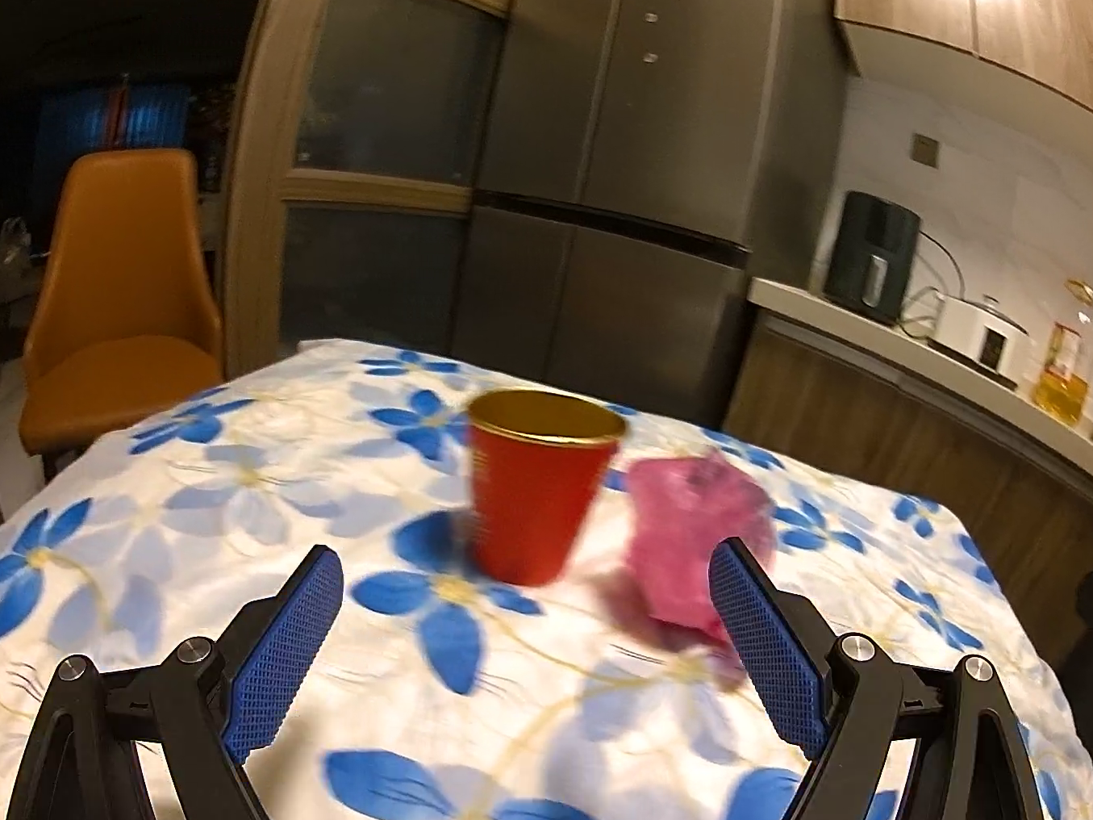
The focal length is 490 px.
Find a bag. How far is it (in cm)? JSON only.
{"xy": [691, 503], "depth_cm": 20.2}
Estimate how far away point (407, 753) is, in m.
0.137
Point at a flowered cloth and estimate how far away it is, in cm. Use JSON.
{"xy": [490, 769], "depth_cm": 13.9}
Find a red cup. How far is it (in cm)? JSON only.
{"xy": [543, 448], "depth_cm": 19.8}
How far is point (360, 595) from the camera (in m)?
0.200
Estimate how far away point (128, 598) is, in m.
0.149
